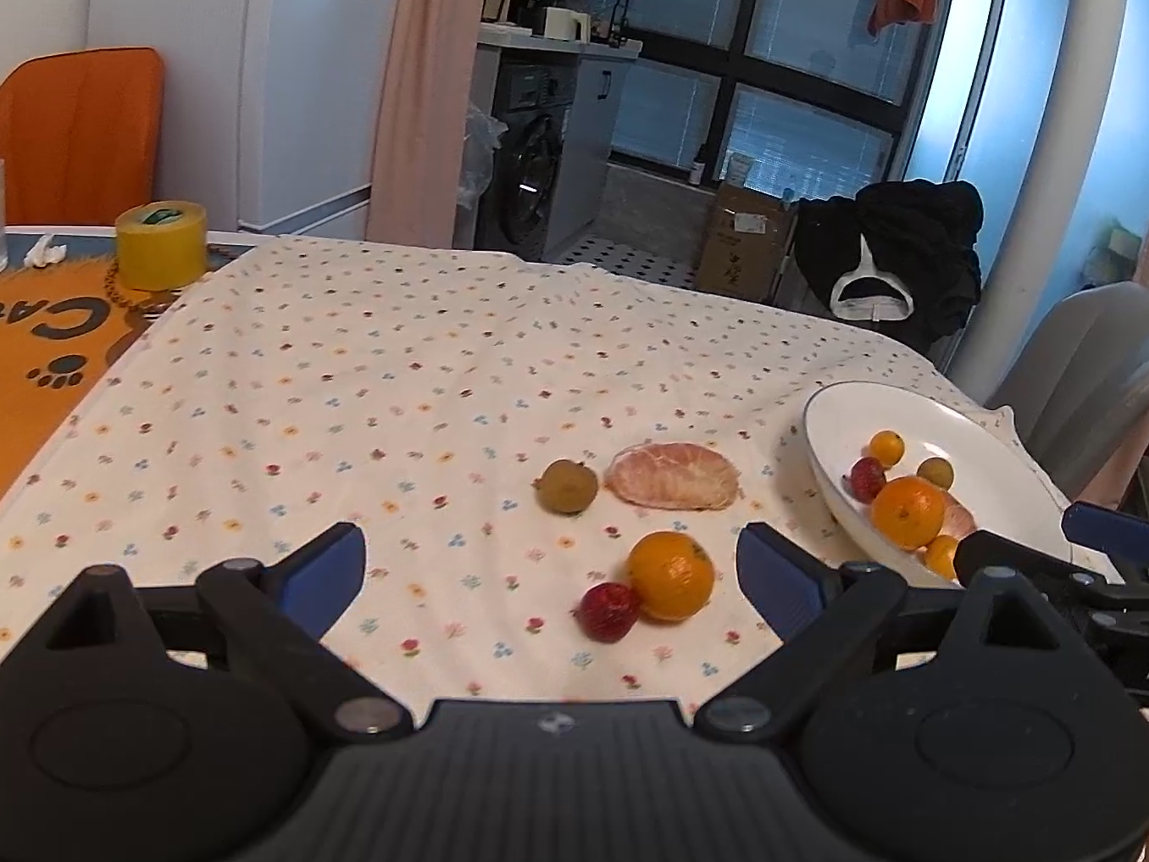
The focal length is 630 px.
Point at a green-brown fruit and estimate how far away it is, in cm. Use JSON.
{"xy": [567, 485], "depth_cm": 29.8}
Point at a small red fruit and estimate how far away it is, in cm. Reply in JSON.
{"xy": [609, 612], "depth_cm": 24.2}
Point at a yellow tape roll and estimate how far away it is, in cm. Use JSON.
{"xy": [160, 246], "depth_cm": 40.4}
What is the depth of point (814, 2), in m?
2.193
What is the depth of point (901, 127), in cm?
225.8
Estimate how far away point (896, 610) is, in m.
0.079
